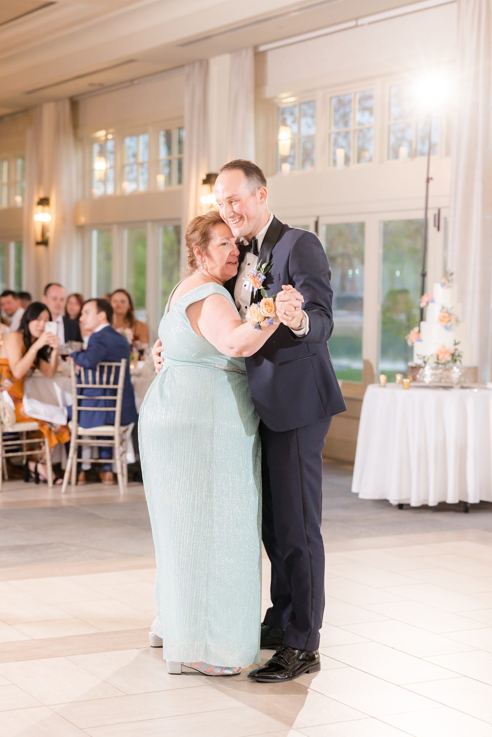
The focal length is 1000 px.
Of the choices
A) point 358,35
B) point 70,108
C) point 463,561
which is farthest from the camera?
point 70,108

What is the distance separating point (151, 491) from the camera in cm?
349

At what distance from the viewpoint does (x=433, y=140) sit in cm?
846

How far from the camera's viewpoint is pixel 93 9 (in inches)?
407

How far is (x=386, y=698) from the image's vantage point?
10.9 feet

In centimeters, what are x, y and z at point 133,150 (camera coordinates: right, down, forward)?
(-143, -278, 1266)

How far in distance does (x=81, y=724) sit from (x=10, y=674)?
547 mm

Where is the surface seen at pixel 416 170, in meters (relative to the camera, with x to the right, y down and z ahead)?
(1.46, -1.70, 8.55)

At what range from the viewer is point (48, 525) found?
245 inches

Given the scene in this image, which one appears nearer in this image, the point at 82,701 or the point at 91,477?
the point at 82,701

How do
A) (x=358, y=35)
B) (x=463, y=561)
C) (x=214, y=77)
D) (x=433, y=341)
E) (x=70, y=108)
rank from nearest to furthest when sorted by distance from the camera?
(x=463, y=561) → (x=433, y=341) → (x=358, y=35) → (x=214, y=77) → (x=70, y=108)

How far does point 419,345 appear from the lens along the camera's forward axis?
24.1 ft

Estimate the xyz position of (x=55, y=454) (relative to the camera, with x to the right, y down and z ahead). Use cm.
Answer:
(-155, 69, 806)

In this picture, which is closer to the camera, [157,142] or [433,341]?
[433,341]

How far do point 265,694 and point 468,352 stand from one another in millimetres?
4420

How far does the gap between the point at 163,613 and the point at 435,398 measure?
12.2 ft

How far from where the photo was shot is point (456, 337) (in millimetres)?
7224

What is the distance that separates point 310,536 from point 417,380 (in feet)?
13.2

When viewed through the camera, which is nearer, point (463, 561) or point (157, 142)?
point (463, 561)

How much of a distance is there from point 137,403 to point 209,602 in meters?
4.98

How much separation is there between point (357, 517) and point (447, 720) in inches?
135

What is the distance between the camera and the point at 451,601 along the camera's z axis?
4.55 m

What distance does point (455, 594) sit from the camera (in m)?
4.67
